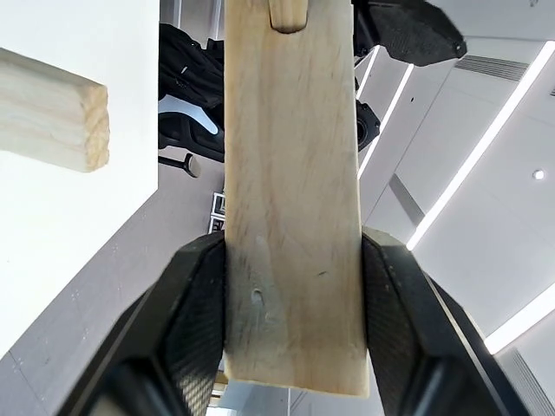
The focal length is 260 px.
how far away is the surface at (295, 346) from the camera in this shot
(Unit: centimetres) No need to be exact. Roughly 8cm
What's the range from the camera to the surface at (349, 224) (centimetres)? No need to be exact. Roughly 8cm
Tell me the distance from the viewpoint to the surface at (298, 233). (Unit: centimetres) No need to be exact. Roughly 8cm
